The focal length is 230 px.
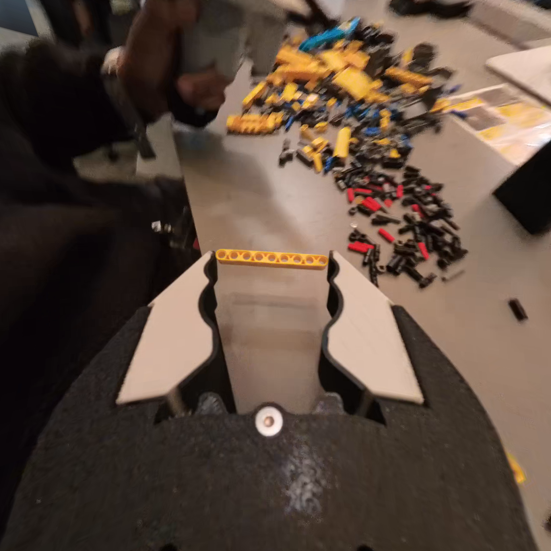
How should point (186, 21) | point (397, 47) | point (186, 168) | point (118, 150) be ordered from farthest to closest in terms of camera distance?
point (118, 150)
point (397, 47)
point (186, 168)
point (186, 21)

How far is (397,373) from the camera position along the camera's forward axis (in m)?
0.067

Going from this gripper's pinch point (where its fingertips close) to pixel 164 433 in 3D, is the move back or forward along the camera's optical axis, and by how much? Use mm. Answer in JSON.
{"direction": "back", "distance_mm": 103}

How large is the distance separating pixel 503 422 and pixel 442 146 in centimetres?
27.7

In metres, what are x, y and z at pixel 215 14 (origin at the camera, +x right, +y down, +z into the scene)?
(-0.041, -0.180, 0.159)

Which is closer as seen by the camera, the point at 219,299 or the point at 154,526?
the point at 154,526

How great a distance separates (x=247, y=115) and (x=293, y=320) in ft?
0.850

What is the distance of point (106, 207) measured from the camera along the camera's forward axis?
0.238 m

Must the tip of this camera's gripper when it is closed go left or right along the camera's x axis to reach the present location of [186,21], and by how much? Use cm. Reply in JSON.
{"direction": "left", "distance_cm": 6.5}

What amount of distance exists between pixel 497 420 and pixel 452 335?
0.177ft

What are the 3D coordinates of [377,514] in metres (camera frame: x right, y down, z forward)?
(0.018, 0.041, 0.040)

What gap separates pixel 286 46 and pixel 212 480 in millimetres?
527

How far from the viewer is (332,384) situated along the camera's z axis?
0.245 feet

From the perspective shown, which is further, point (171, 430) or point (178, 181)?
point (178, 181)

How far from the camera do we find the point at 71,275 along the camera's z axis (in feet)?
0.651

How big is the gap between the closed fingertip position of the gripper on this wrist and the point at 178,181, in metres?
0.222

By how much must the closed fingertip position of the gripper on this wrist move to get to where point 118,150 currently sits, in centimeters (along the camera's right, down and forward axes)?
(-93.7, -73.1, 122.3)

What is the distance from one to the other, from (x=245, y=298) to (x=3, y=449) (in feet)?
0.564

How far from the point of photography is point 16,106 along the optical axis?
8.76 inches

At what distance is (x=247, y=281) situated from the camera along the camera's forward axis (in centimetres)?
19.0

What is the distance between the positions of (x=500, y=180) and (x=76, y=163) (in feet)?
5.972

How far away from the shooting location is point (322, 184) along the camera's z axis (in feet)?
0.791

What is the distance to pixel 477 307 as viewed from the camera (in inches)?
7.07

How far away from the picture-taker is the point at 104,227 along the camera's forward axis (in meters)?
0.224

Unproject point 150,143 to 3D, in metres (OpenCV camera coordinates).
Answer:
(-0.145, -0.152, 0.267)

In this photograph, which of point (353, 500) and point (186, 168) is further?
point (186, 168)

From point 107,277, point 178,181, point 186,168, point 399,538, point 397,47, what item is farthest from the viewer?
point 397,47
